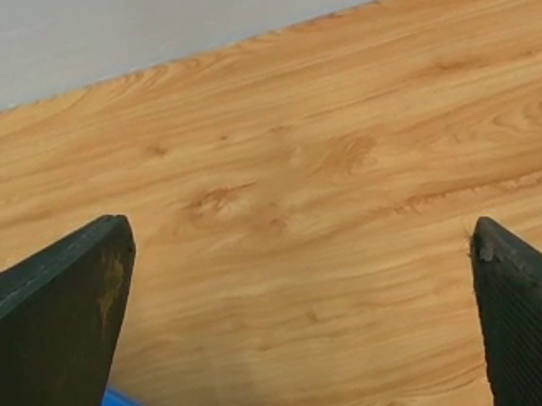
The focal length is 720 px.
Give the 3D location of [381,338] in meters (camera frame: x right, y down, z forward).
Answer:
(0.076, 0.090, 0.493)

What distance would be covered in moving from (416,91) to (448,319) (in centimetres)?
18.6

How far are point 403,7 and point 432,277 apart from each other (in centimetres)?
24.4

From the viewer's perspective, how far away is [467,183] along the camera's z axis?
0.524 metres

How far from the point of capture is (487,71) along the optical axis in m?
0.561

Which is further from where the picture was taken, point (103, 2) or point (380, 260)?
point (103, 2)

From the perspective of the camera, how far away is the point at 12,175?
0.627 metres

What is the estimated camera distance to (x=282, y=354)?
0.504 meters

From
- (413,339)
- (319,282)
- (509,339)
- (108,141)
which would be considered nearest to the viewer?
(509,339)

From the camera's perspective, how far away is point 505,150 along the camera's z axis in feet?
1.731

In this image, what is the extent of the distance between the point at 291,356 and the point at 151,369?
3.92 inches

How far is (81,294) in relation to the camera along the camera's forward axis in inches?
4.98

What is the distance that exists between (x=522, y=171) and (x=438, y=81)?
103 millimetres

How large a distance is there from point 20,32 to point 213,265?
0.244 meters

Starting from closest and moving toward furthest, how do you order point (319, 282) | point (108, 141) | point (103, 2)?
point (319, 282)
point (103, 2)
point (108, 141)

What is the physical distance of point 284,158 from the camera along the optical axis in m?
0.571

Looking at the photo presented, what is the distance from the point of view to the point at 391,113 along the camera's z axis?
1.856ft

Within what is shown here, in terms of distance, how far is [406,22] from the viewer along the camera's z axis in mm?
600

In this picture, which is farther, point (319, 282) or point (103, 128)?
point (103, 128)

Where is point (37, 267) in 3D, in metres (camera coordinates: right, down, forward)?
(-0.037, 0.010, 0.119)

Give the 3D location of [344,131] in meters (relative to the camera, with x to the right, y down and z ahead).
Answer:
(0.059, -0.057, 0.568)

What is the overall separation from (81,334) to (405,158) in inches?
17.42

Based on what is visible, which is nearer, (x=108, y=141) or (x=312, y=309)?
(x=312, y=309)
